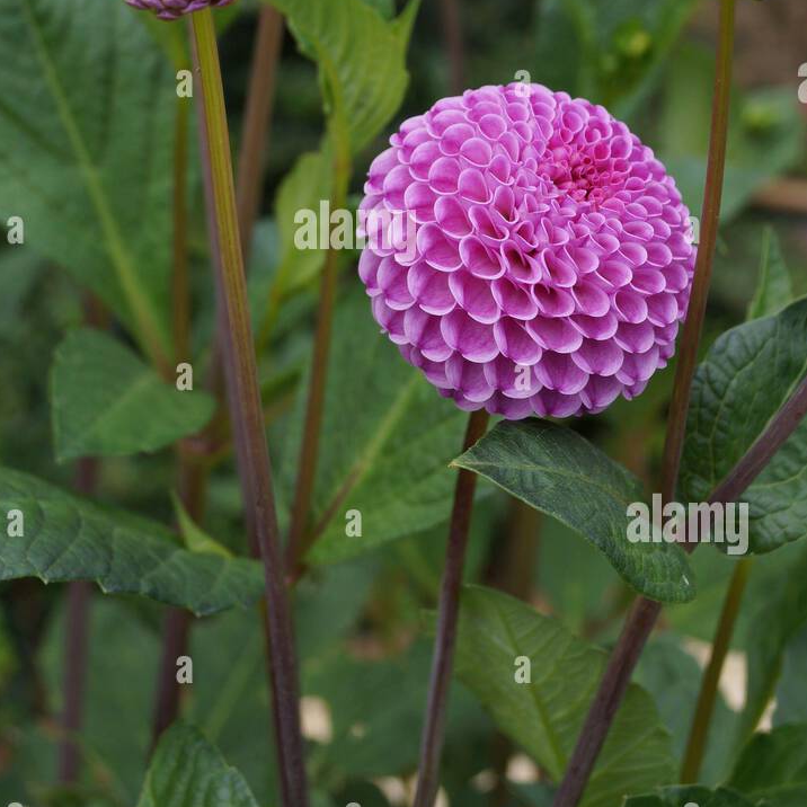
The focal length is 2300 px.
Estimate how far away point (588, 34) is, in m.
0.60
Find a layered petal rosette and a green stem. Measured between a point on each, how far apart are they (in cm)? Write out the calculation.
Layered petal rosette: pixel (526, 253), depth: about 40.4 cm
Green stem: pixel (673, 451), depth: about 42.7 cm
Difference across the image: about 4.6 cm
Depth difference = 42.7 - 40.4 = 2.3 cm
Straight-line distance = sqrt(difference across the image^2 + depth difference^2) = sqrt(4.6^2 + 2.3^2) = 5.1 cm
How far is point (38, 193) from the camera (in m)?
0.57
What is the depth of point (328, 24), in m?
0.47
